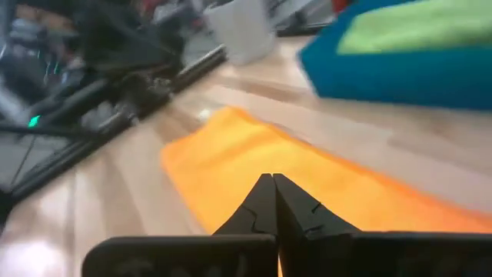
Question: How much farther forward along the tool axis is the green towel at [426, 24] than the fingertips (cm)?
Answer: 19.9 cm.

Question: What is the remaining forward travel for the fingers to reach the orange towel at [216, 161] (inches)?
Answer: 8.5 in.

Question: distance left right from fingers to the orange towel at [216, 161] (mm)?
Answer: 54 mm left.

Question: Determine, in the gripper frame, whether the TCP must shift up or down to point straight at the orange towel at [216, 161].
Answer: Down.

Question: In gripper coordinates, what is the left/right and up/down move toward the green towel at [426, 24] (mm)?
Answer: 183 mm right / 79 mm up.

